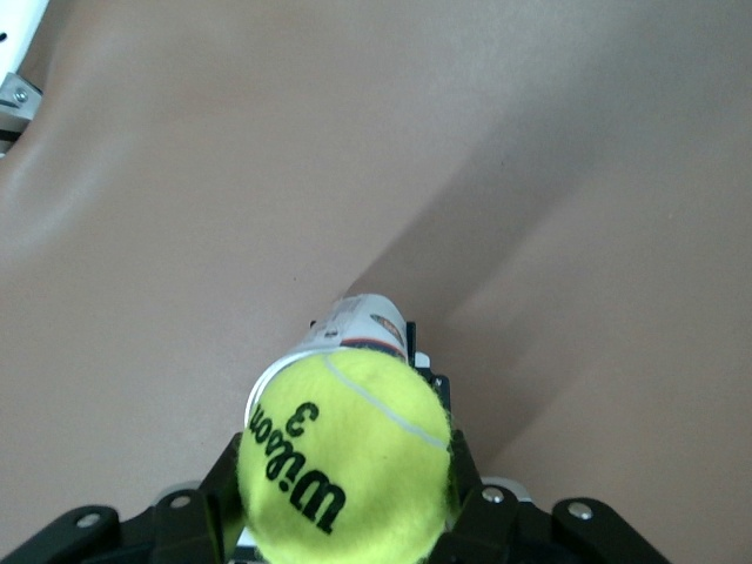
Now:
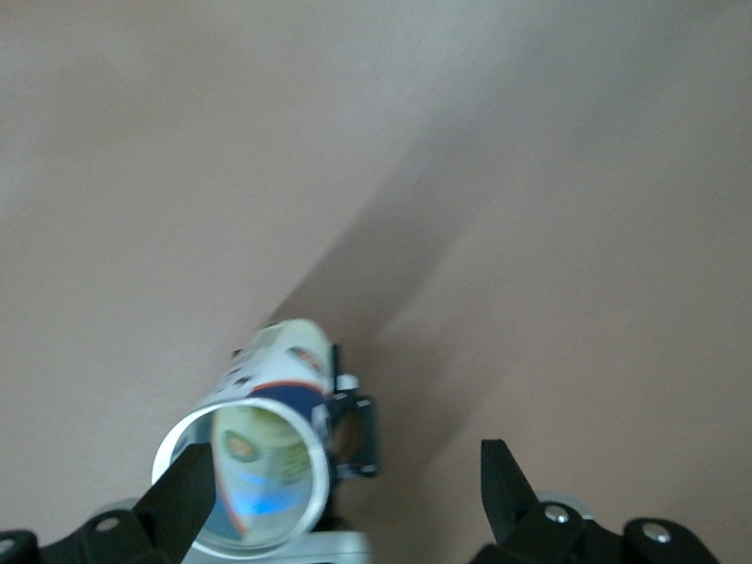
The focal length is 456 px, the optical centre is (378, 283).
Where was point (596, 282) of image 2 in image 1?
[693, 274]
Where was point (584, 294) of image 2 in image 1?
[679, 286]
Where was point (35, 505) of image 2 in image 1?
[123, 455]
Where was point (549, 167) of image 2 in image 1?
[647, 147]
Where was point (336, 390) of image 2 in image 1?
[413, 365]
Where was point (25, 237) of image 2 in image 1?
[125, 205]
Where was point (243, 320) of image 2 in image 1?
[319, 293]
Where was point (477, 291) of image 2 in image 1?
[560, 277]
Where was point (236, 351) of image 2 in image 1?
[313, 322]
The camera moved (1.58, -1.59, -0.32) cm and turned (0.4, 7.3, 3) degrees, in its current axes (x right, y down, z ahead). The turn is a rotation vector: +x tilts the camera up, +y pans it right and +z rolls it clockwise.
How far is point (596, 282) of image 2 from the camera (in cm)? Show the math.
Same point in image 1: (693, 274)
Lens distortion: small
With the camera's turn undone = (693, 274) rotated by (-0.4, -7.3, -3) degrees = (613, 264)
Parallax in y = 264 - 282 = -18 px
Pixels from centre = 264 - 283 = -19 px
Depth = (focal length * move down - pixels from centre * move ahead) / parallax = (456 * (-1.59) - (-19) * (-0.32)) / (-18) = (-725.04 - 6.08) / (-18) = -731.12 / (-18) = 40.6 cm
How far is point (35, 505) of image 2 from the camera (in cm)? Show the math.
Same point in image 1: (123, 455)
Lens distortion: small
With the camera's turn undone = (123, 455) rotated by (-0.4, -7.3, -3) degrees = (50, 489)
Parallax in y = 489 - 505 = -16 px
Pixels from centre = 489 - 283 = 206 px
Depth = (focal length * move down - pixels from centre * move ahead) / parallax = (456 * (-1.59) - 206 * (-0.32)) / (-16) = (-725.04 - (-65.92)) / (-16) = -659.12 / (-16) = 41.2 cm
